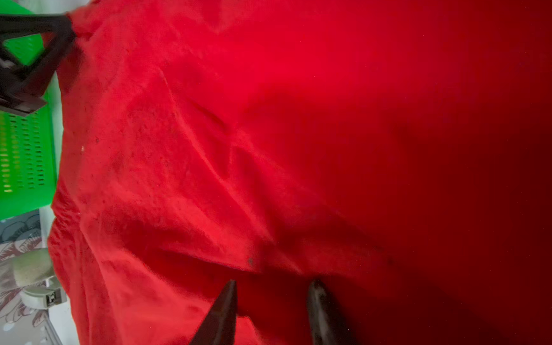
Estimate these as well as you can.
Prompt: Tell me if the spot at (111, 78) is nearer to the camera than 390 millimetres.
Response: Yes.

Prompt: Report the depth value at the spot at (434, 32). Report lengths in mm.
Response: 61 millimetres.

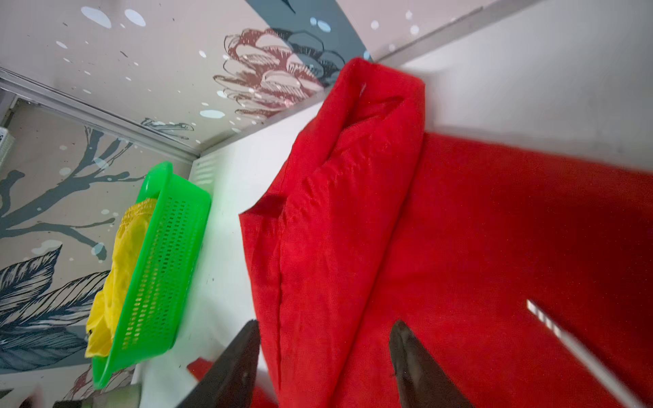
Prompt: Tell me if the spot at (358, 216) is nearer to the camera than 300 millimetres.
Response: Yes.

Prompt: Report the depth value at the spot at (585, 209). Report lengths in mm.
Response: 116 millimetres.

